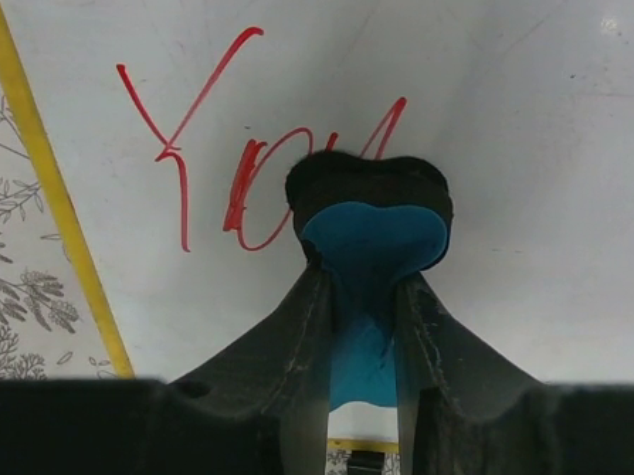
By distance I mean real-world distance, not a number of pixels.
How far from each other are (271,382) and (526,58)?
80 mm

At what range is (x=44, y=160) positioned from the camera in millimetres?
147

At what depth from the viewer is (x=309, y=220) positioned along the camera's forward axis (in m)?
0.13

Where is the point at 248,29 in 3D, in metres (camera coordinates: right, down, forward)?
(-0.013, -0.040, 0.117)

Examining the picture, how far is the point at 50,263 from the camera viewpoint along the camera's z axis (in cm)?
27.5

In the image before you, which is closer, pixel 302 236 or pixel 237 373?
pixel 237 373

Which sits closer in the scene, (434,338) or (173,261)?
(434,338)

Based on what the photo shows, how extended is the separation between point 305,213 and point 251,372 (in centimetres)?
5.4

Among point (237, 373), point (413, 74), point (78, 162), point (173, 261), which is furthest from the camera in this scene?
point (173, 261)

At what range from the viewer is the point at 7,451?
0.03m

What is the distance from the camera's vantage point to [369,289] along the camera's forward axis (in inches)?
5.39

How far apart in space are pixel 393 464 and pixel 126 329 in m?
0.12

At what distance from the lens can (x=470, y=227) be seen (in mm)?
148

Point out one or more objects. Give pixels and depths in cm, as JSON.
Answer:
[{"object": "red writing", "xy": [170, 151], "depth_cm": 14.0}]

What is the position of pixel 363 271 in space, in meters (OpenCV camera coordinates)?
(0.010, 0.007, 0.135)

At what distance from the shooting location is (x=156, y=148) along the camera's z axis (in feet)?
0.46

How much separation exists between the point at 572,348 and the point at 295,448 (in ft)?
0.45

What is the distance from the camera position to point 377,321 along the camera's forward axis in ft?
0.46
